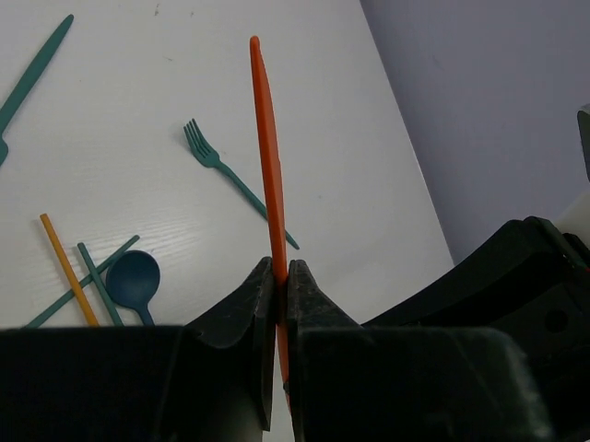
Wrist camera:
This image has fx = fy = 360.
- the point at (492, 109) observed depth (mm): 635
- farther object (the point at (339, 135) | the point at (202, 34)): point at (339, 135)
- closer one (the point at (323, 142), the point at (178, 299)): point at (178, 299)
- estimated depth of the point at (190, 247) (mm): 322
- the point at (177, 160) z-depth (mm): 335
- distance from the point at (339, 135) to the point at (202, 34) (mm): 225
